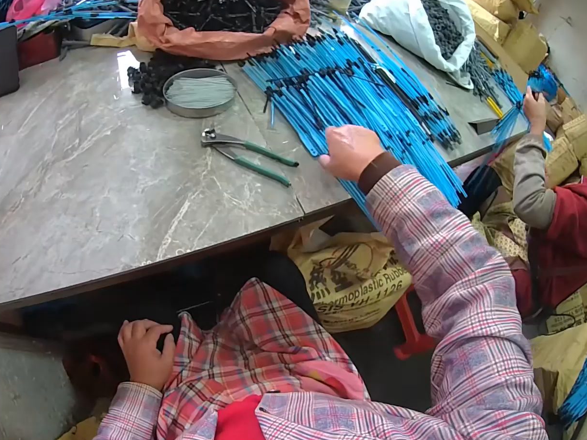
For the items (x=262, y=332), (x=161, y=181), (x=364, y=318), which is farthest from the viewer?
(x=364, y=318)

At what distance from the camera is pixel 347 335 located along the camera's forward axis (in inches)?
46.76

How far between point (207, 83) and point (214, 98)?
0.051 meters

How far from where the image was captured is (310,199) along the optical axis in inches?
18.21

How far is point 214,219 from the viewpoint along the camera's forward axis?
0.400 meters

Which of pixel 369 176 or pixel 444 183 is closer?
pixel 369 176

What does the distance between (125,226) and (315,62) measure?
48.3 centimetres

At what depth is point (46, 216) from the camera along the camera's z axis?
1.022ft

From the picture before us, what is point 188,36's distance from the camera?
1.543ft

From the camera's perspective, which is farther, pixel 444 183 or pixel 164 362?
pixel 444 183

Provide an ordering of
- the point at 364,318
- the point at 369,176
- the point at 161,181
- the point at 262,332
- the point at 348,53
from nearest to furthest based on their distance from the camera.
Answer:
the point at 369,176, the point at 161,181, the point at 262,332, the point at 348,53, the point at 364,318

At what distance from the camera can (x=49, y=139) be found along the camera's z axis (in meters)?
0.362

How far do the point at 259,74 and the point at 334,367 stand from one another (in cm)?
56.4

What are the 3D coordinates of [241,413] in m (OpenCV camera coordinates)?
(-0.054, 0.237, 0.301)

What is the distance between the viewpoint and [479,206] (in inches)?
39.00

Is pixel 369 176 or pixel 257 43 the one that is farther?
pixel 257 43

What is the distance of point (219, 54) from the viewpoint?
526 mm

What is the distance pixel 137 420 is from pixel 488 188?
1285 mm

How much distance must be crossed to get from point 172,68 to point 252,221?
34.8 centimetres

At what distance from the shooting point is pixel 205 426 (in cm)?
23.6

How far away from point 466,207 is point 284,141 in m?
0.822

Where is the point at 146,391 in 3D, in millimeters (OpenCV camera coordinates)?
(-210, 267, 353)

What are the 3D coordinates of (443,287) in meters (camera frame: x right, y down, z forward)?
(0.176, 0.079, 0.307)
